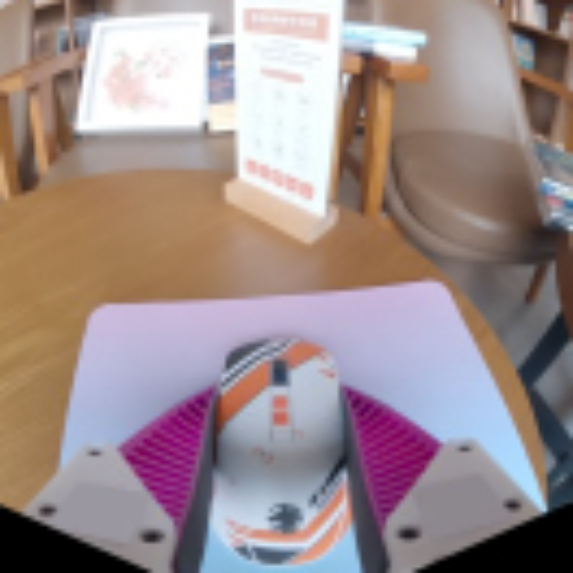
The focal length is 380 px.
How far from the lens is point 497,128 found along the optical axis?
0.829 meters

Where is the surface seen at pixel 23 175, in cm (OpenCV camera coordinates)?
(-61.9, -24.2, 70.8)

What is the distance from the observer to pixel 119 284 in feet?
0.881

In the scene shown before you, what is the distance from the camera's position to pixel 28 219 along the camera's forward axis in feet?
1.057

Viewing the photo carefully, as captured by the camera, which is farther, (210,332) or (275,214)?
(275,214)

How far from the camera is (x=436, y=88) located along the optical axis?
0.779 meters

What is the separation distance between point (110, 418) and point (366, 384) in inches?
5.86

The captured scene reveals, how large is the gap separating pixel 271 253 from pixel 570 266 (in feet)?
1.036

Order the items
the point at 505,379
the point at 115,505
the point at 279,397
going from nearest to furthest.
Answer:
the point at 115,505 → the point at 279,397 → the point at 505,379

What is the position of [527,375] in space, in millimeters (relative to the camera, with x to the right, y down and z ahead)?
(473, 189, 626)

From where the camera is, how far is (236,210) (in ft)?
1.123

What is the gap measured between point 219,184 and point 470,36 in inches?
32.62

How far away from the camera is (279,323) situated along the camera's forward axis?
0.816 feet

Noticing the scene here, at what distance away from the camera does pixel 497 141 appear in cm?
80.8

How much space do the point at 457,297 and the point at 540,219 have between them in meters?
0.422

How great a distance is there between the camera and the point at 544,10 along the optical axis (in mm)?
1555

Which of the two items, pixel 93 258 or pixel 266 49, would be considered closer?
pixel 266 49

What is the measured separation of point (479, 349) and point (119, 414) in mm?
233

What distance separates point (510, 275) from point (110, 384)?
125.2 cm

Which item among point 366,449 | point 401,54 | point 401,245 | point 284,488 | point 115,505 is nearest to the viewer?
point 115,505

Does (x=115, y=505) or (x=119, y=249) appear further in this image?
(x=119, y=249)

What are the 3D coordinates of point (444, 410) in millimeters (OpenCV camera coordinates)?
(93, 75, 204)

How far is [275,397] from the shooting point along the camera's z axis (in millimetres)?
170
